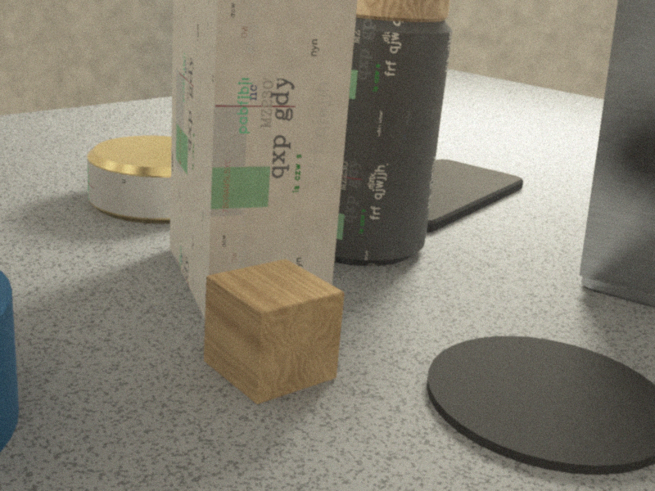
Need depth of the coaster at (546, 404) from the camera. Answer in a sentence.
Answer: The depth of the coaster at (546, 404) is 33.3 cm.
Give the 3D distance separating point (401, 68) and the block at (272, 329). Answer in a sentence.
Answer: Between point (401, 68) and the block at (272, 329), the distance is 17.2 cm.
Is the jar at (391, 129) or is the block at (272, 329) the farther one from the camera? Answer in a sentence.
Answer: Measured from the camera, the farther of the jar at (391, 129) and the block at (272, 329) is the jar.
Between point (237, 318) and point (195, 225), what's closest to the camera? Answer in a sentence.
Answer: Looking at point (237, 318) and point (195, 225), the camera sits closer to point (237, 318).
